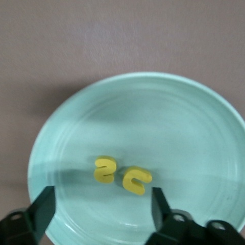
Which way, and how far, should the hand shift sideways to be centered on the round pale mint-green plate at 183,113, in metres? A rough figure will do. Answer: Approximately 0.07 m to the right.
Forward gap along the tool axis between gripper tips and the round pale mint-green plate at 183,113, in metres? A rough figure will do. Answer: About 0.02 m, forward only.
